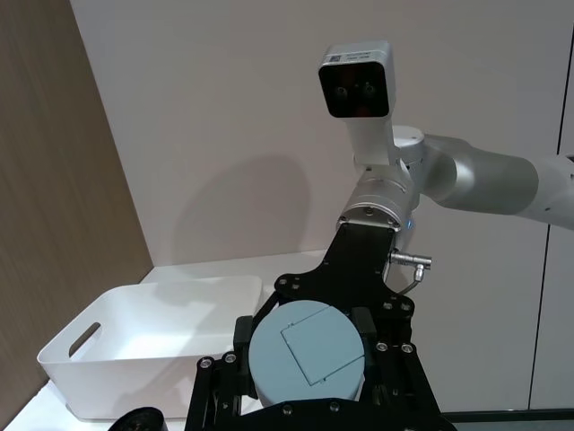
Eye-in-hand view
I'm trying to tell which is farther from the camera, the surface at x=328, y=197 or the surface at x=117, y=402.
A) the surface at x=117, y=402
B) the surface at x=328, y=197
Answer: B
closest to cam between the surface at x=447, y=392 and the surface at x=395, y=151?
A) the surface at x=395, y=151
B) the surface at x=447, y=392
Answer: A
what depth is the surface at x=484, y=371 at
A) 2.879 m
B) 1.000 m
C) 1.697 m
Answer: B
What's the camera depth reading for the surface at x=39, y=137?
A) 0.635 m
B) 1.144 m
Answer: A
